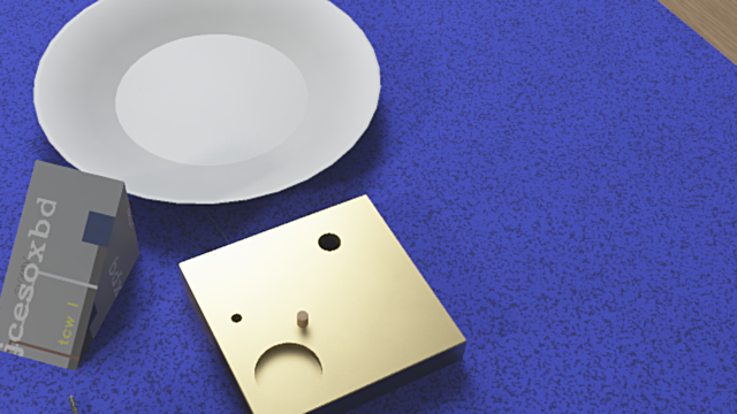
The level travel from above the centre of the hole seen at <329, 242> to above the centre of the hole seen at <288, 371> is 8.3cm.
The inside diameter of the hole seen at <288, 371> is 3.3cm.
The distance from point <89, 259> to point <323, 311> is 12.2cm.
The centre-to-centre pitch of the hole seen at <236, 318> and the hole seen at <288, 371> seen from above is 4.1cm.
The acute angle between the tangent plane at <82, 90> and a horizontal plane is 25 deg.
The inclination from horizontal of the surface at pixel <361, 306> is 0 deg.
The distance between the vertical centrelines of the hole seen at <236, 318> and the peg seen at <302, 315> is 3.4cm.
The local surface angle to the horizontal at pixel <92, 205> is 38 deg.
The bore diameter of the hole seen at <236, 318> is 0.6cm.
